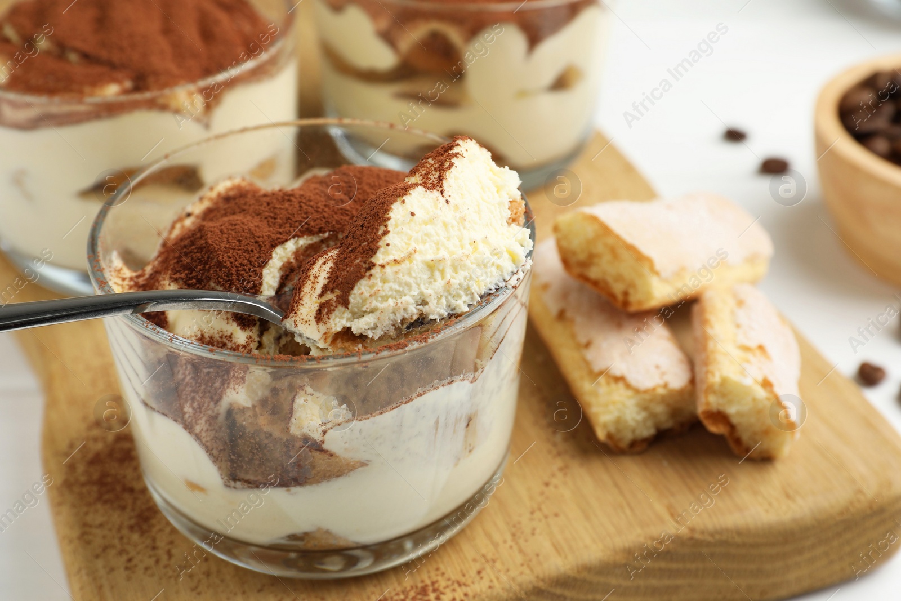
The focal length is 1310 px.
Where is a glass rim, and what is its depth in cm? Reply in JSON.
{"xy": [282, 359], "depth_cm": 24.6}
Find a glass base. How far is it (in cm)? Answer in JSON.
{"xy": [331, 559], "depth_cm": 28.0}
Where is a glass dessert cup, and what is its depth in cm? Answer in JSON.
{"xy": [369, 404], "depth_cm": 25.2}
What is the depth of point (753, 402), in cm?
30.9
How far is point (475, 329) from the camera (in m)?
0.258
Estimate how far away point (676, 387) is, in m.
0.317
